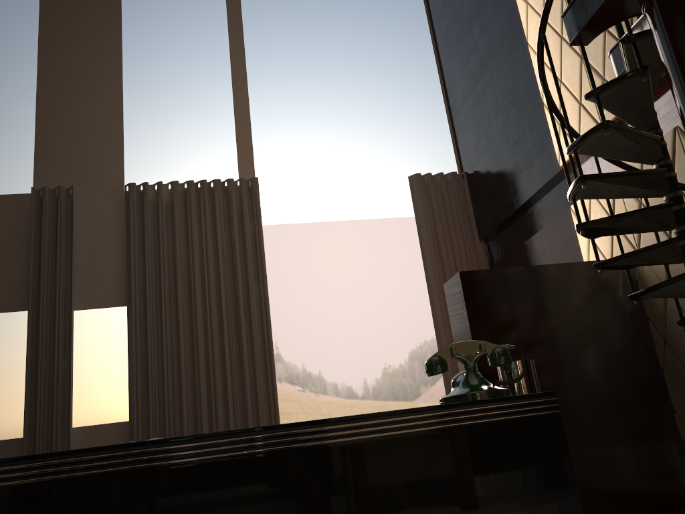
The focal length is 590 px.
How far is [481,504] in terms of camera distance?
3.57 ft

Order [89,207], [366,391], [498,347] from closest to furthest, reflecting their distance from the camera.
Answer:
[498,347], [89,207], [366,391]

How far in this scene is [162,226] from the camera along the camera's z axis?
5847 mm

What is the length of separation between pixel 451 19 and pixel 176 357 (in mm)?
4696

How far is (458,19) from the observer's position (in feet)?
21.4

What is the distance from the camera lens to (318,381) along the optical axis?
6.34 metres

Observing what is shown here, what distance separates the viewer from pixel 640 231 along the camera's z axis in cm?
292

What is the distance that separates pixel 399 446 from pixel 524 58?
4.83 metres

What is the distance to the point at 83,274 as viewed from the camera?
568cm

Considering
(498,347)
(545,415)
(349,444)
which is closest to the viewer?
(349,444)

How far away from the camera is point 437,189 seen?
6.53 m

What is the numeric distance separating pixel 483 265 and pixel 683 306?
282 centimetres

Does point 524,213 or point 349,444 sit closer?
point 349,444

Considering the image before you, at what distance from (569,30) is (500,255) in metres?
3.55

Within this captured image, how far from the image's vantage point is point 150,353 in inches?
215

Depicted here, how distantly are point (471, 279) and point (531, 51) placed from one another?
241 cm

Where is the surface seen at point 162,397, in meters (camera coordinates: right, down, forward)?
(-1.64, 1.27, 5.39)

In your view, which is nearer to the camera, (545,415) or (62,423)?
(545,415)

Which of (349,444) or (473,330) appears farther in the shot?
(473,330)

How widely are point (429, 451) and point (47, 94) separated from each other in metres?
6.39

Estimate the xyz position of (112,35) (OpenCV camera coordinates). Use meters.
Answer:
(-2.55, -2.45, 6.56)

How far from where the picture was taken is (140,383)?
5.40 m

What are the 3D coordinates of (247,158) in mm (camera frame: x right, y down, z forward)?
(-1011, -1047, 6339)
